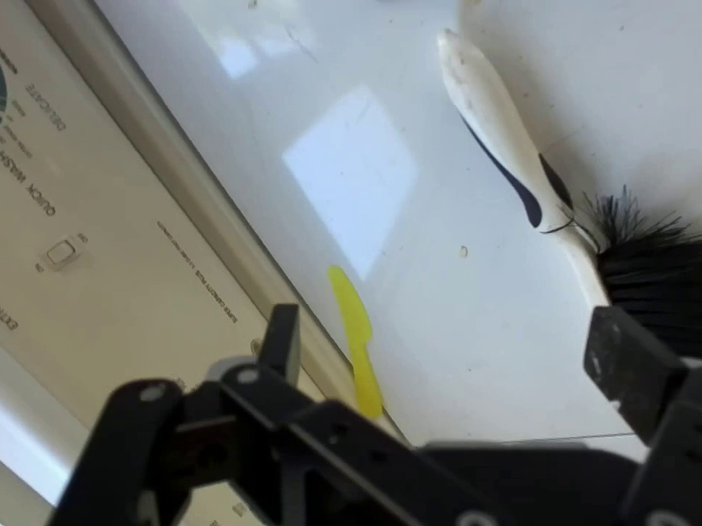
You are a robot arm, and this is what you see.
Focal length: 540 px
**Someone wants to drag the yellow plastic knife at (x=356, y=322) to the smooth plastic handle at (x=477, y=90). Do they drag it right or left in the picture?
[A] left
[B] right**
[B] right

**Would the smooth plastic handle at (x=477, y=90) be too wide for fingers opened to 5cm?
[A] Yes
[B] No**
[B] No

**Would you say the yellow plastic knife at (x=356, y=322) is closer to the viewer than the smooth plastic handle at (x=477, y=90), or farther from the viewer?
[A] closer
[B] farther**
[B] farther

**is the yellow plastic knife at (x=356, y=322) down or up from the smooth plastic handle at (x=477, y=90) in the frame
[A] down
[B] up**
[A] down

